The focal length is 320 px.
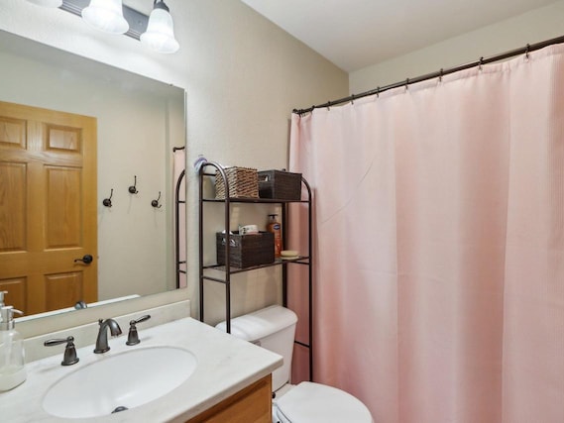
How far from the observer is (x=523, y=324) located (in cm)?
131

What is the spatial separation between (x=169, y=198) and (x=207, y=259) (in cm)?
34

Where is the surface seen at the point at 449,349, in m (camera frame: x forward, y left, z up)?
(1.49, -0.77, -0.63)

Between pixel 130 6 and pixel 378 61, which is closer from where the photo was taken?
pixel 130 6

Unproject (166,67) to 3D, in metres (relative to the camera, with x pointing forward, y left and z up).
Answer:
(1.33, 0.49, 0.61)

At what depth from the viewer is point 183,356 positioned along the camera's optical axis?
3.53ft

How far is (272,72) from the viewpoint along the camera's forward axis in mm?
1822

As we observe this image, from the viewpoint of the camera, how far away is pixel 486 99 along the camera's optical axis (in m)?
1.40

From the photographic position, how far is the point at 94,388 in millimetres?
956

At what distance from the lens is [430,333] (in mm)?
1542

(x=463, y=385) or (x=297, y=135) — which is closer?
(x=463, y=385)

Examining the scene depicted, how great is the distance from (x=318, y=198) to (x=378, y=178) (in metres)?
0.36

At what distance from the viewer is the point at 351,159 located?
1770mm

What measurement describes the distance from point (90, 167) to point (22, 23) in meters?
0.48

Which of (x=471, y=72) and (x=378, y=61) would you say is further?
(x=378, y=61)

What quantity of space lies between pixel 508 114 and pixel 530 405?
1.17 meters

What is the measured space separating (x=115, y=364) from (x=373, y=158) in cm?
144

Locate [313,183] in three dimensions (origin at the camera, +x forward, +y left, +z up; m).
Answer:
(1.89, -0.19, 0.16)

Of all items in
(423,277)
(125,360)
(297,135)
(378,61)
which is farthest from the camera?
(378,61)

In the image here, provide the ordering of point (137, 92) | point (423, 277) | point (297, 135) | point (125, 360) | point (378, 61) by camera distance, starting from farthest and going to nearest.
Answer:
point (378, 61) → point (297, 135) → point (423, 277) → point (137, 92) → point (125, 360)

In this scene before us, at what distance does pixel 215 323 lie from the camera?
1514 mm

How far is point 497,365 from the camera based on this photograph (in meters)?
1.41

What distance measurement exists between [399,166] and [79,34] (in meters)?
1.46
